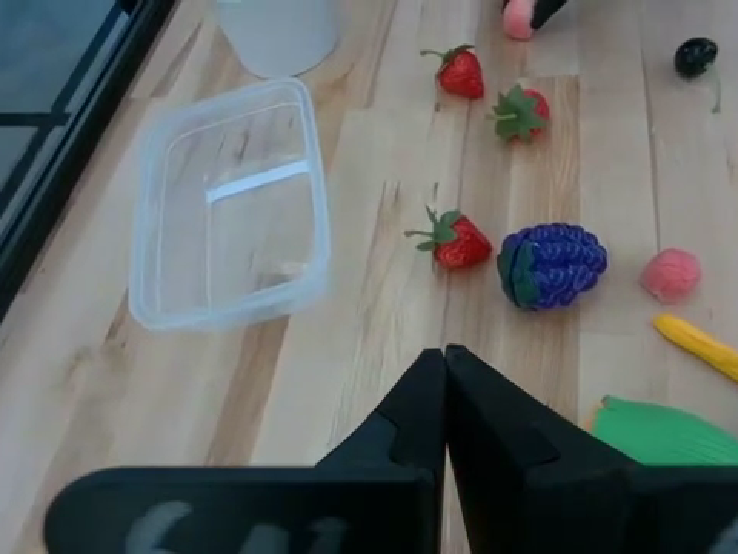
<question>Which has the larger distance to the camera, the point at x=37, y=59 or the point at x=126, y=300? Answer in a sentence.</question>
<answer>Of the point at x=37, y=59 and the point at x=126, y=300, the more remote from the camera is the point at x=37, y=59.</answer>
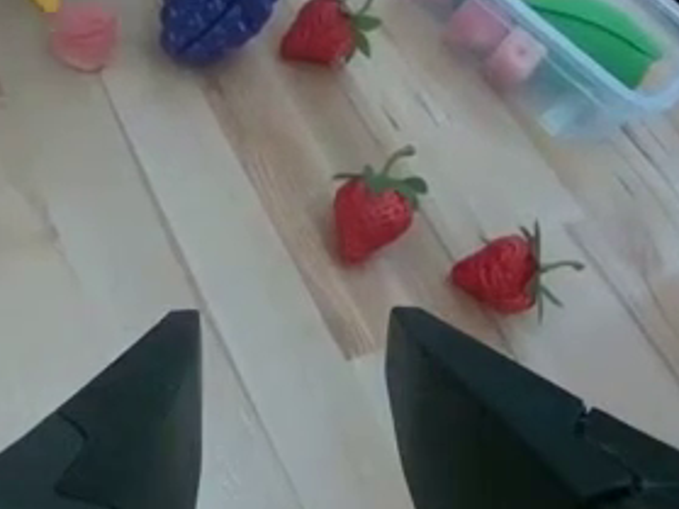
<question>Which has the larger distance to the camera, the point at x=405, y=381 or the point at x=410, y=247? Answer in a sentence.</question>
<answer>Of the point at x=405, y=381 and the point at x=410, y=247, the more remote from the camera is the point at x=410, y=247.</answer>
